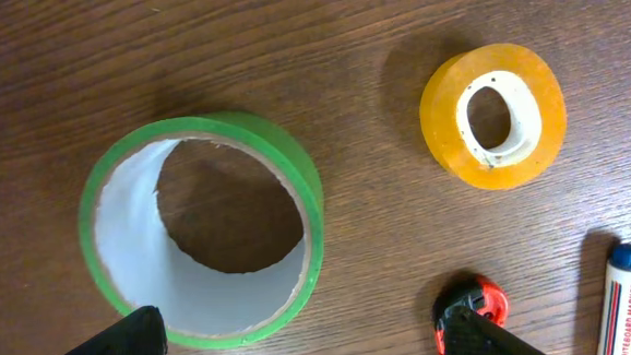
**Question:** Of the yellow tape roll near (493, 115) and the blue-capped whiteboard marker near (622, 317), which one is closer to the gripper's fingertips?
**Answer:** the yellow tape roll

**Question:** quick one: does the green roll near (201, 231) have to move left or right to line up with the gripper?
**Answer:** right

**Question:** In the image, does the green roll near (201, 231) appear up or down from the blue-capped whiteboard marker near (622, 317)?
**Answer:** up

